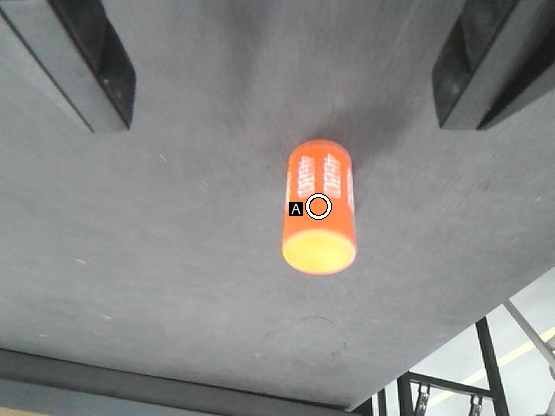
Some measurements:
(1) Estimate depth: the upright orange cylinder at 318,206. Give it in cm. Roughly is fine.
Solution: 25 centimetres.
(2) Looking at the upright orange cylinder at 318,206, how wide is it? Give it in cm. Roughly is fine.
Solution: 4 centimetres.
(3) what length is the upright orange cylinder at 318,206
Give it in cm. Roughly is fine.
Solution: 9 centimetres.
